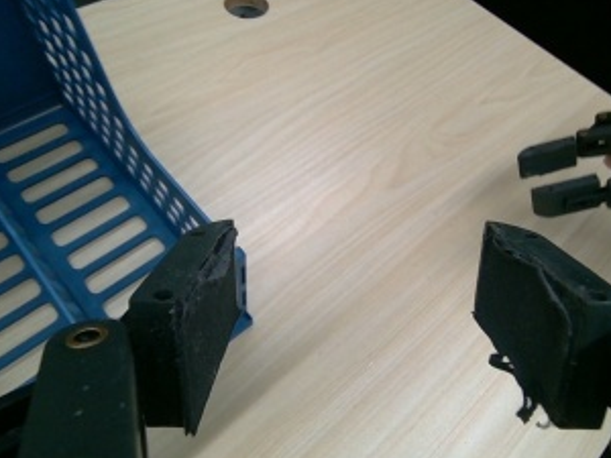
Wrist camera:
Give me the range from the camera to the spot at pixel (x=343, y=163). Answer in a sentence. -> The camera is separated from the spot at pixel (x=343, y=163) by 39.3 centimetres.
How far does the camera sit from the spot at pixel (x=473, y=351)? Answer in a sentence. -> In this image, the depth of the spot at pixel (x=473, y=351) is roughly 31.8 centimetres.
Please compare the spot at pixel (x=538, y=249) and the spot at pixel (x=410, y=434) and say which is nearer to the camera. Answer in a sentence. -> In this photo, of the spot at pixel (x=538, y=249) and the spot at pixel (x=410, y=434), the one closer to the camera is the spot at pixel (x=538, y=249).
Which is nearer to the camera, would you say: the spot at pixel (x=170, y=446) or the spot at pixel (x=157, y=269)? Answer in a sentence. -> Of the spot at pixel (x=170, y=446) and the spot at pixel (x=157, y=269), nearest the camera position is the spot at pixel (x=157, y=269).
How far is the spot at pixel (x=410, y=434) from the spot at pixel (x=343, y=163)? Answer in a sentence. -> The actual distance between the spot at pixel (x=410, y=434) and the spot at pixel (x=343, y=163) is close to 22.4 centimetres.
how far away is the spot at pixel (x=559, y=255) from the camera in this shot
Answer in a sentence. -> From where the picture was taken, the spot at pixel (x=559, y=255) is about 8.0 centimetres away.
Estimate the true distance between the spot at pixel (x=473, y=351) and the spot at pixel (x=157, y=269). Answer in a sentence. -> distance from the spot at pixel (x=473, y=351) to the spot at pixel (x=157, y=269) is roughly 29.4 centimetres
